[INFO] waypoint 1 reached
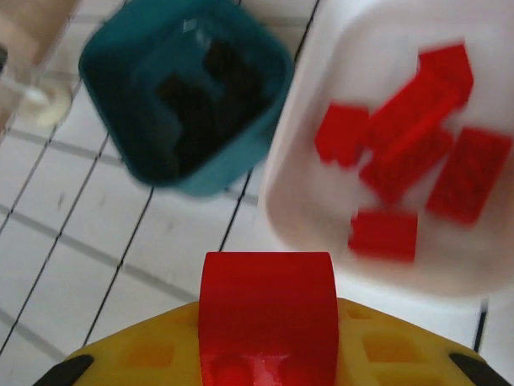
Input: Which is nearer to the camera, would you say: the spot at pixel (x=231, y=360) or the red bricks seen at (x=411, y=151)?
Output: The spot at pixel (x=231, y=360)
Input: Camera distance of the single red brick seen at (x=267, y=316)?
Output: 7.2 centimetres
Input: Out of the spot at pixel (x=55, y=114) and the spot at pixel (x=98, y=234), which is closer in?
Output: The spot at pixel (x=98, y=234)
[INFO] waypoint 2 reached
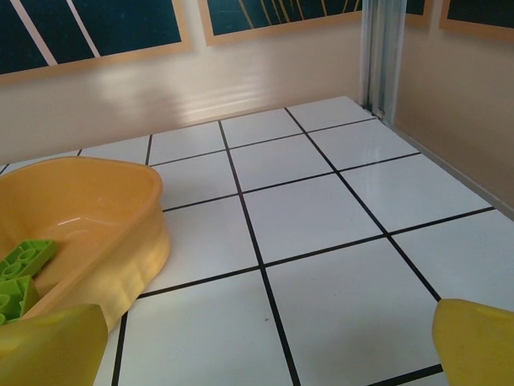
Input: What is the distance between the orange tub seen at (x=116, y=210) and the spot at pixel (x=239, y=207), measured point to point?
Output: 11.0 centimetres
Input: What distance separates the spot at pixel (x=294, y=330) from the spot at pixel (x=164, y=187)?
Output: 21.8 centimetres
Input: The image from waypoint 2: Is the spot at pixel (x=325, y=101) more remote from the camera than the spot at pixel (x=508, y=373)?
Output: Yes
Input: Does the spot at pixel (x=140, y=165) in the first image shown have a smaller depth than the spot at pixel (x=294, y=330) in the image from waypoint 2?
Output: No
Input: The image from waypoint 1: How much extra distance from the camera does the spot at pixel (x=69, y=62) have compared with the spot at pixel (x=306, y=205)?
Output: 20.7 centimetres
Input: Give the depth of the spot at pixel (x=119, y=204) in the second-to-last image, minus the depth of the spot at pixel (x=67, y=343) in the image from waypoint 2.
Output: 27.8 centimetres
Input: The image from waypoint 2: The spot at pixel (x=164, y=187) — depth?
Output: 35.7 centimetres
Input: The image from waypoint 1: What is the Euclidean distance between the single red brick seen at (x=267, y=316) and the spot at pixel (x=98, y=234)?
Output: 32.9 centimetres
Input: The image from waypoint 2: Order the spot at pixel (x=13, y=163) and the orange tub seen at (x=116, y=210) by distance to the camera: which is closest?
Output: The orange tub seen at (x=116, y=210)
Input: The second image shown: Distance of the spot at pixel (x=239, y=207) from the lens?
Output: 30.9 centimetres
